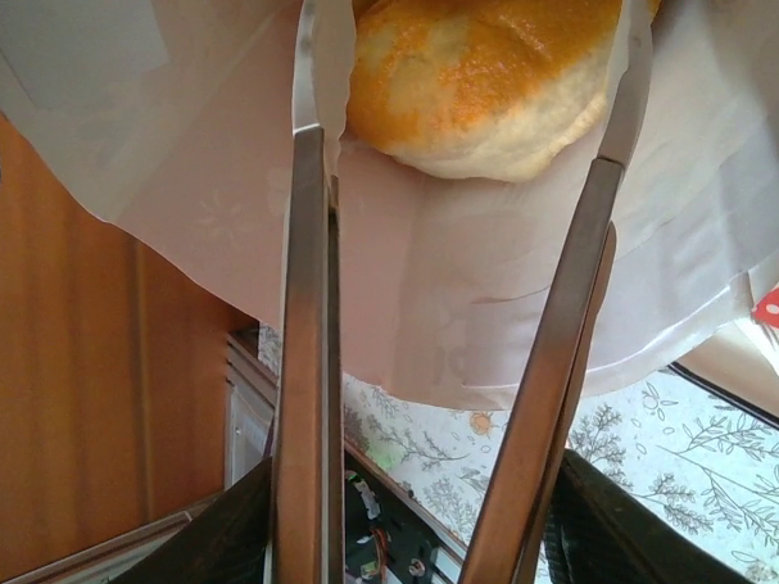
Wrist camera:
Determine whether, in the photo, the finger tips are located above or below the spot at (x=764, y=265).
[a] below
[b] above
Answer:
a
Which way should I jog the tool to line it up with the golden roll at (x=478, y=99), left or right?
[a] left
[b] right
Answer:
b
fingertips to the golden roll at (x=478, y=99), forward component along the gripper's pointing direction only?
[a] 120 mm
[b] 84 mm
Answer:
a
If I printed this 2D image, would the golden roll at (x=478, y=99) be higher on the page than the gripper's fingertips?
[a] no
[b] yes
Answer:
b
